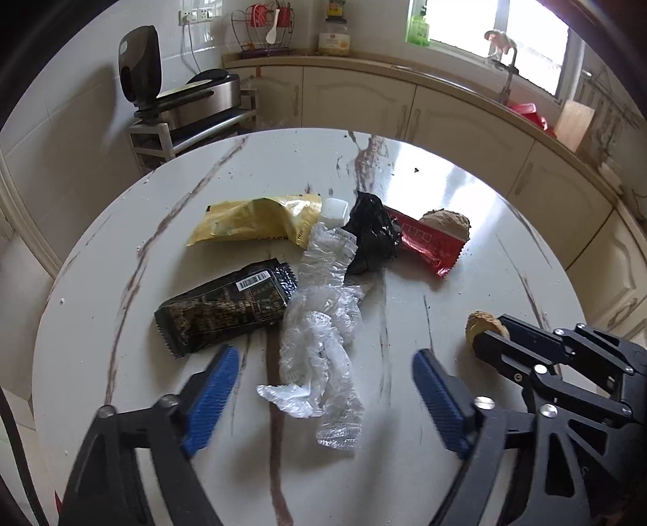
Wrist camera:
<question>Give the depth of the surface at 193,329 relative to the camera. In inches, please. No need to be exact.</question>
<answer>5 inches</answer>
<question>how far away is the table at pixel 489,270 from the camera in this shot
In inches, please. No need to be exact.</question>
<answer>8 inches</answer>
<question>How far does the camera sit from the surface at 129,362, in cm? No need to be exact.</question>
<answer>13 centimetres</answer>
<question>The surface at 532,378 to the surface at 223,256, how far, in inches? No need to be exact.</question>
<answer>8 inches</answer>
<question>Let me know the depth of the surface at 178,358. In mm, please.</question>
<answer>136 millimetres</answer>
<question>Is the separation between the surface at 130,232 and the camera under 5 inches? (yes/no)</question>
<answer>no</answer>
